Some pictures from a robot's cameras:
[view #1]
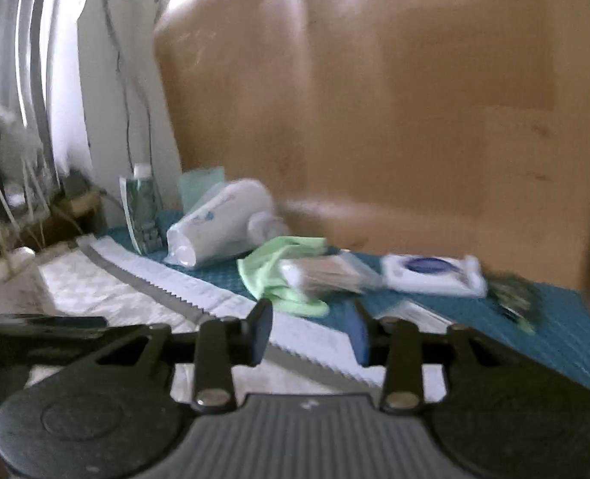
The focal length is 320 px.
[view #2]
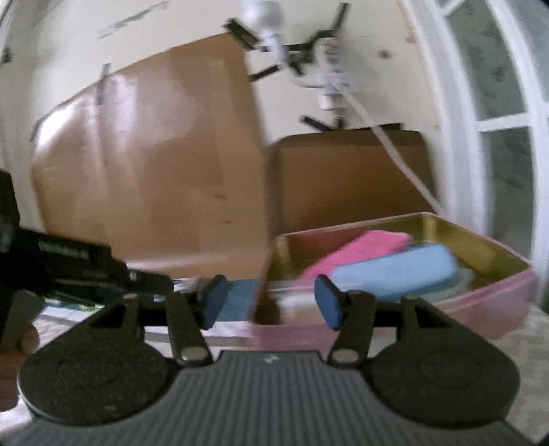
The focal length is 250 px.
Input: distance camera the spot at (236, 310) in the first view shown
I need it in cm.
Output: 29.4
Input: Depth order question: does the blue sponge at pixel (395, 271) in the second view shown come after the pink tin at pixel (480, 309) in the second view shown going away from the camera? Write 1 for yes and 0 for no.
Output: 1
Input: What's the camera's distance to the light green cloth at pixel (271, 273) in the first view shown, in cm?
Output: 32.1
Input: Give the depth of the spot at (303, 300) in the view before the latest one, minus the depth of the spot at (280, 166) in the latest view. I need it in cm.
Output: -17.5
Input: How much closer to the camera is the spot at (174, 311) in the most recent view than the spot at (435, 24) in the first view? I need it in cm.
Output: 19.2
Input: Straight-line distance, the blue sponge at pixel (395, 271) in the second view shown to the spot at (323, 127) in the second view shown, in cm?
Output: 33.2
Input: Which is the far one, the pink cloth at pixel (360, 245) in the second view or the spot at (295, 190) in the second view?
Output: spot at (295, 190) in the second view
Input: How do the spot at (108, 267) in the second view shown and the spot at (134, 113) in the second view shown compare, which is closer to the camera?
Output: spot at (108, 267) in the second view shown
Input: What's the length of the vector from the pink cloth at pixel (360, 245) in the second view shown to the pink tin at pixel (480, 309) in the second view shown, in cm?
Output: 18.8
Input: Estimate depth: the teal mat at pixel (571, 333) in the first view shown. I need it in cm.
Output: 18.6
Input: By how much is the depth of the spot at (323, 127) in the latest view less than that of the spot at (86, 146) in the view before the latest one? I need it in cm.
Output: 10.7
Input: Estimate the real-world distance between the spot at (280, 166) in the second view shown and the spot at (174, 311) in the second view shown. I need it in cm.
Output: 41.8
